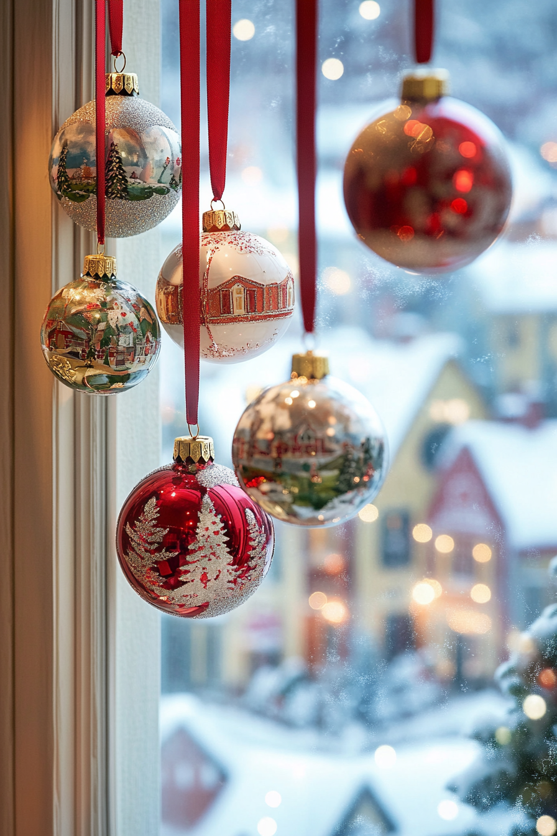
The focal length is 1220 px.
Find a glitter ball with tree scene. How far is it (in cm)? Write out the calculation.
Pixel: (193, 535)
Edge pixels: (176, 440), (208, 617)
Span in the image = sqrt((208 - 176)^2 + (617 - 440)^2) = 180 px
True span ≈ 10.1 cm
Distance = focal length * true span / span in the image = 1220 * 10.1 / 180 = 68.5 cm
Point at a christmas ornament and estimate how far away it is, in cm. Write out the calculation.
Pixel: (428, 180)
Edge pixels: (426, 272), (431, 70)
Span in the image = sqrt((431 - 426)^2 + (272 - 70)^2) = 202 px
True span ≈ 9.3 cm
Distance = focal length * true span / span in the image = 1220 * 9.3 / 202 = 56.2 cm
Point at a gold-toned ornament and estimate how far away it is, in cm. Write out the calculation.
Pixel: (311, 447)
Edge pixels: (297, 355), (322, 526)
Span in the image = sqrt((322 - 297)^2 + (526 - 355)^2) = 173 px
True span ≈ 8.2 cm
Distance = focal length * true span / span in the image = 1220 * 8.2 / 173 = 57.8 cm
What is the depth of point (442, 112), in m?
0.563
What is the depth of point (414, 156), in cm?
55.3
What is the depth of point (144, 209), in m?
0.790
